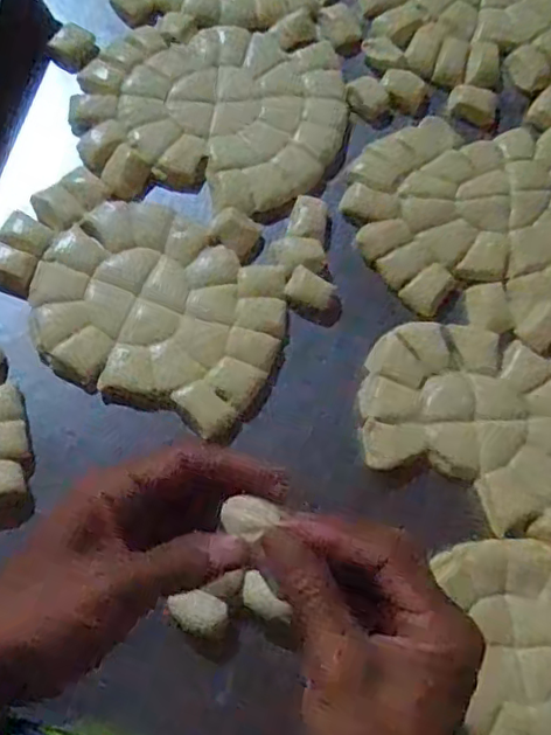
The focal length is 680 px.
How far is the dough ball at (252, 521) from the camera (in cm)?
31.3
